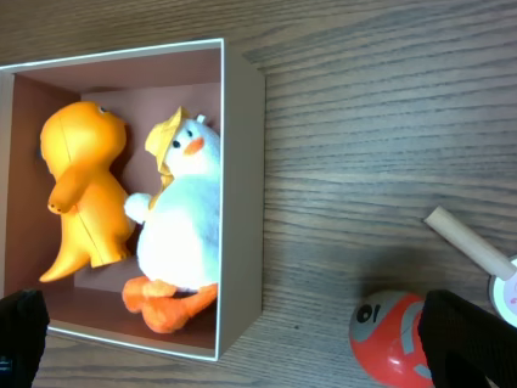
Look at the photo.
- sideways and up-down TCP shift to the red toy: 90 mm right; 115 mm down.
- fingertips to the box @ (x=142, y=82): 275 mm.
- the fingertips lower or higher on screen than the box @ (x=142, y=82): Lower.
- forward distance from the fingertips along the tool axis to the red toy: 90 mm.
